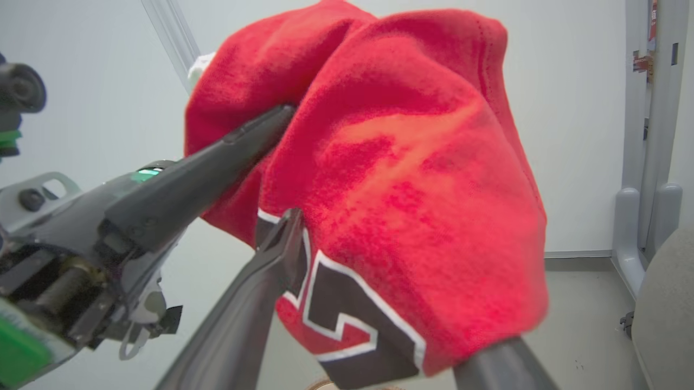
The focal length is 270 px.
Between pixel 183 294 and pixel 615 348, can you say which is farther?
pixel 183 294

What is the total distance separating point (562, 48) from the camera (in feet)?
1.456

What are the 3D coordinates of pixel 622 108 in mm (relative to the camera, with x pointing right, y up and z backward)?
(484, 151, -444)

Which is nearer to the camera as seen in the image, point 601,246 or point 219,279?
point 601,246

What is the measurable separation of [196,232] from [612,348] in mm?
906

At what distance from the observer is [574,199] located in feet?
1.771

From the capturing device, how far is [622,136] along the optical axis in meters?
0.460

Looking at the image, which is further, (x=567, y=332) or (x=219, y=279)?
(x=219, y=279)

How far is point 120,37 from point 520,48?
0.840 meters

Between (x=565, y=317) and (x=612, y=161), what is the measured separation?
331 millimetres

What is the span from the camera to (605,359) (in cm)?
44.8

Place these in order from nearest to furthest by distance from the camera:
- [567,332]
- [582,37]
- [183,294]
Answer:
[582,37]
[567,332]
[183,294]

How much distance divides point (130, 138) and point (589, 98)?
3.045 feet

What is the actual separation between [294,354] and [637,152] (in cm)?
87.4

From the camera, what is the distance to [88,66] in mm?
501

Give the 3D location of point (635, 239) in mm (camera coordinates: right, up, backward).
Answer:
(581, -92, -509)

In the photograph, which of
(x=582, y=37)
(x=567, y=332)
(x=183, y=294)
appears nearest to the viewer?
(x=582, y=37)

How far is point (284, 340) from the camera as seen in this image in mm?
758

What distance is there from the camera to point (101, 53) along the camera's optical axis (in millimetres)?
522

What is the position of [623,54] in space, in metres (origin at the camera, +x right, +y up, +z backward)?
(0.458, 0.232, -0.412)

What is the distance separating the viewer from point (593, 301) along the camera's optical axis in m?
0.549

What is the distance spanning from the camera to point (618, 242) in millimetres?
537

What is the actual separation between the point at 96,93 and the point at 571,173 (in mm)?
971
